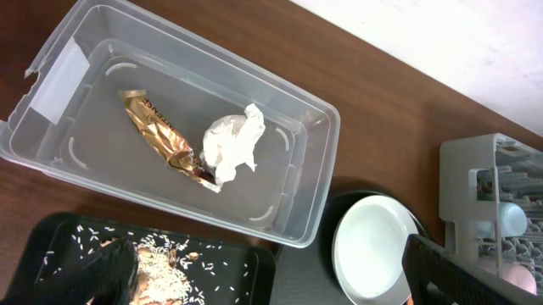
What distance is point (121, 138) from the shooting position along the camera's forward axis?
1.140ft

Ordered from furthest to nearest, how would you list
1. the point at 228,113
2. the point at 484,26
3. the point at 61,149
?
the point at 484,26 > the point at 228,113 > the point at 61,149

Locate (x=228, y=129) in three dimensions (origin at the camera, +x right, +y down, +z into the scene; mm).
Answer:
(-57, -31, 363)

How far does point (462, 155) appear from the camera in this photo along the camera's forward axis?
21.55 inches

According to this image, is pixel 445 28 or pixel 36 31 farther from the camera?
pixel 445 28

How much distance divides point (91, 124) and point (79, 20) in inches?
4.76

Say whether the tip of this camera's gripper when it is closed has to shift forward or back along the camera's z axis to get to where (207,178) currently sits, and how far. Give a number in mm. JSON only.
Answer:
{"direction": "forward", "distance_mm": 261}

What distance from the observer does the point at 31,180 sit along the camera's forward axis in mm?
307

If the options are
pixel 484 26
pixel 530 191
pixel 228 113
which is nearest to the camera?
pixel 228 113

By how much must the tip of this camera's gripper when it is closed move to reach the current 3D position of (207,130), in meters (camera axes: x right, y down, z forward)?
(-0.084, -0.063, 0.266)

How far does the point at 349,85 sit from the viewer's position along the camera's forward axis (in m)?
0.524

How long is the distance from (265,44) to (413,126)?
0.352 m

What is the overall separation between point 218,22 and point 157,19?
153mm

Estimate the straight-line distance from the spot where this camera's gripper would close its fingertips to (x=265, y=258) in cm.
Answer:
32.1

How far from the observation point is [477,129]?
26.13 inches

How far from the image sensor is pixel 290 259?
1.353 feet

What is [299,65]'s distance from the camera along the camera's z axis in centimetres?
48.6

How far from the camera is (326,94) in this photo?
497mm

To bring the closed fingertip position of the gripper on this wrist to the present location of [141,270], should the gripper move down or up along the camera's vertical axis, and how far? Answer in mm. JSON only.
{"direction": "down", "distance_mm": 108}

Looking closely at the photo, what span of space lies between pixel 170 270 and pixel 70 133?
20.6cm

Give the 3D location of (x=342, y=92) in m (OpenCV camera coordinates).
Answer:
(0.131, -0.113, 0.514)

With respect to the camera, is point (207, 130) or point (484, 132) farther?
point (484, 132)

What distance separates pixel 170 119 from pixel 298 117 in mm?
186

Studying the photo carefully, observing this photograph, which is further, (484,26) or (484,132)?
(484,132)

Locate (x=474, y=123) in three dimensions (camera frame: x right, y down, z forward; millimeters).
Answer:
(493, -73, 665)

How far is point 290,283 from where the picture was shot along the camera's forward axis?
40.6 cm

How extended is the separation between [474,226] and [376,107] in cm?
28.2
